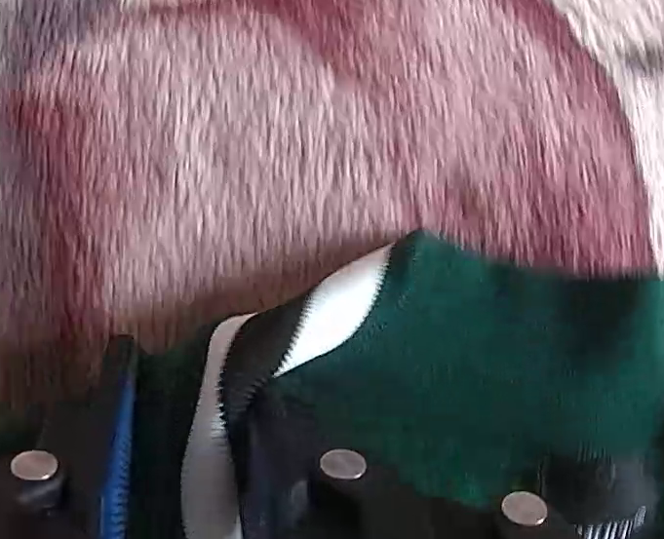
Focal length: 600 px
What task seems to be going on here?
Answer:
Handling or folding clothing
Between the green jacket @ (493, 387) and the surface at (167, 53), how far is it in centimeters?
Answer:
10.8
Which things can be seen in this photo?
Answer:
A green garment with white and black stripes, a fuzzy pink and red blanket, and dark gripper parts with round metal fasteners.
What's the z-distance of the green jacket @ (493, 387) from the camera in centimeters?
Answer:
12.6
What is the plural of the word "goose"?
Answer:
Geese
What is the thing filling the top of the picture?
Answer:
A fuzzy pink and red blanket
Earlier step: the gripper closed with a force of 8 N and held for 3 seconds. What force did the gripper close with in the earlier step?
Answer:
8 N
